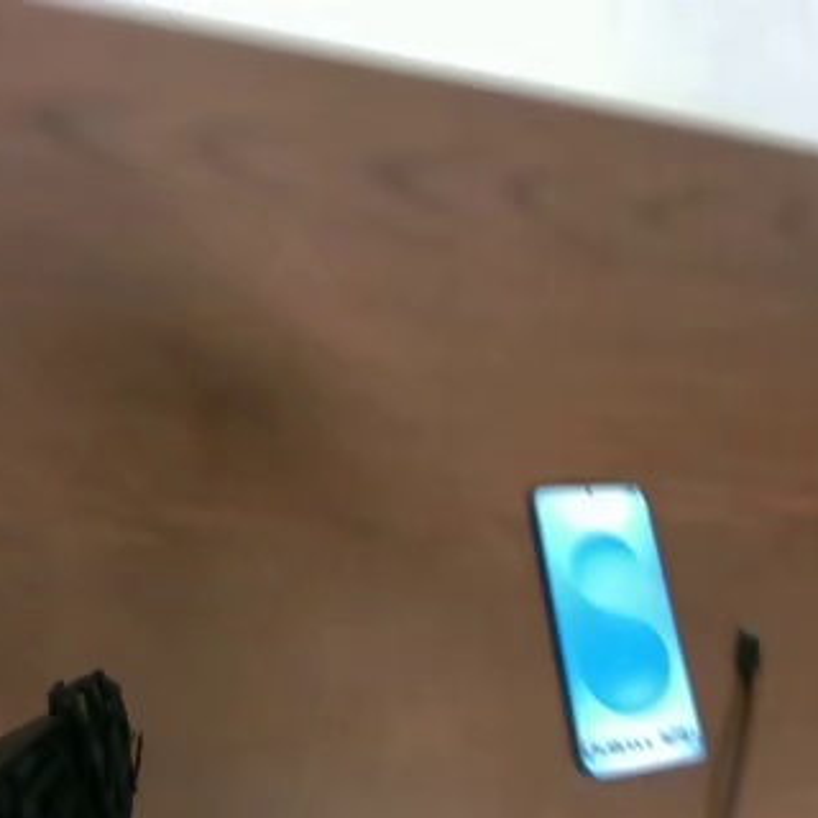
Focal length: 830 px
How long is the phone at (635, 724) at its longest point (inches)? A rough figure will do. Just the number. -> 6
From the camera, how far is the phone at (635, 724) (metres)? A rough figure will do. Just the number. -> 0.44
